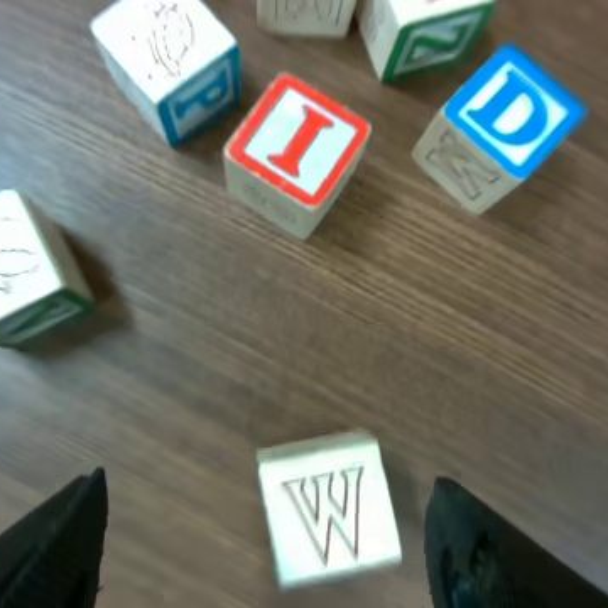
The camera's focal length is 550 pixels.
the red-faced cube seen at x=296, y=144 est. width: 3.3 cm
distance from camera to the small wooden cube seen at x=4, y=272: 14.0 cm
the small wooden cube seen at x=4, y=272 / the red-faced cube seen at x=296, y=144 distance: 8.4 cm
